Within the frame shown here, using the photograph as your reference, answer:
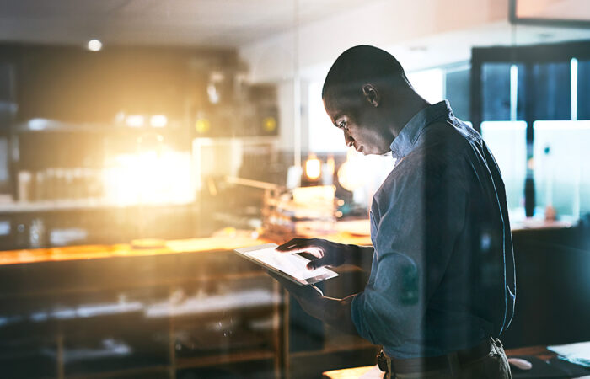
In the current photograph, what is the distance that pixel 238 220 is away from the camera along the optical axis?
236 cm

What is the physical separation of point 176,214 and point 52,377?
2.65 ft

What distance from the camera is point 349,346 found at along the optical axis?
95.7 inches

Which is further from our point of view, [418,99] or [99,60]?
[99,60]

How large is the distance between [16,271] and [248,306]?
1.05 m

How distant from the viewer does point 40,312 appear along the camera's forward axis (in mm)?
2523

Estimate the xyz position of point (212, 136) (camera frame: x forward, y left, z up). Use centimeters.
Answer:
(270, 36, 23)

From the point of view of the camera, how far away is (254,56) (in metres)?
2.29

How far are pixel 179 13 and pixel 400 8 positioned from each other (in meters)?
0.82

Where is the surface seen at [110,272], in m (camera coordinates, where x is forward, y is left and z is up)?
(2.64, 0.78, -0.35)

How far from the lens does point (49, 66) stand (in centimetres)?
253

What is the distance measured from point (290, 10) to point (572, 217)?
2310mm

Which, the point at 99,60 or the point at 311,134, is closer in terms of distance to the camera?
the point at 311,134

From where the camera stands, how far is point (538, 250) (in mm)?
3449

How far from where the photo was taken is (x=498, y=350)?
4.58 feet

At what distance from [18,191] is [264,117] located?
1.02 metres

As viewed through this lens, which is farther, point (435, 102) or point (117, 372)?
point (117, 372)

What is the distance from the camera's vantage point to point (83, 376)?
245 cm

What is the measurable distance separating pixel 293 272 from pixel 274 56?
3.58 ft

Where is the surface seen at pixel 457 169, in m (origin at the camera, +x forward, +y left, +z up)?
(1.28, -0.33, 0.04)

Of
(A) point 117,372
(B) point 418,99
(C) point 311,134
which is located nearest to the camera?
(B) point 418,99

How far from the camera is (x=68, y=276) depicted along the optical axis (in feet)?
8.37

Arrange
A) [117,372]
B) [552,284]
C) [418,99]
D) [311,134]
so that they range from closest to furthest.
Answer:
[418,99] < [311,134] < [117,372] < [552,284]
